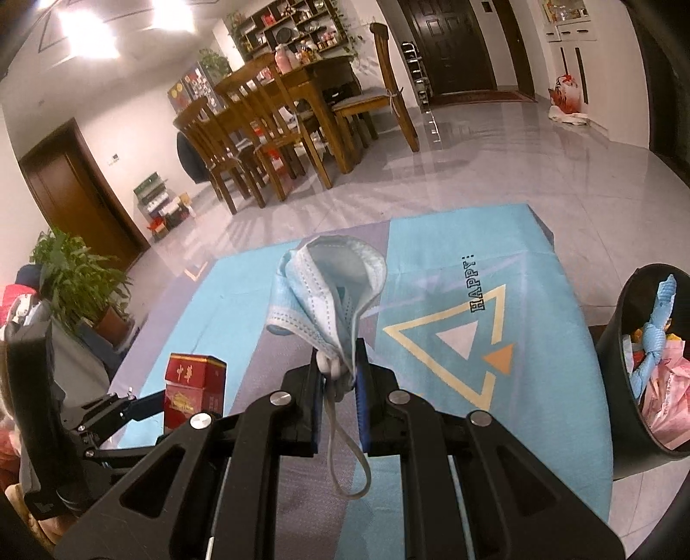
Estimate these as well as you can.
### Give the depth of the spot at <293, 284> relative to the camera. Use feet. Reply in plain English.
Depth: 0.4 ft.

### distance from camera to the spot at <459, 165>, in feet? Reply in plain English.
4.0 ft.

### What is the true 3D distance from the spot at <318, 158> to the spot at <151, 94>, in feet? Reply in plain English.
It comes to 9.8 ft.

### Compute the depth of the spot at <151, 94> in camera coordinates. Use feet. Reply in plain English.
Close to 6.9 ft.

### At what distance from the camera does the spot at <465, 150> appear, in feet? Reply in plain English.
About 4.4 ft.

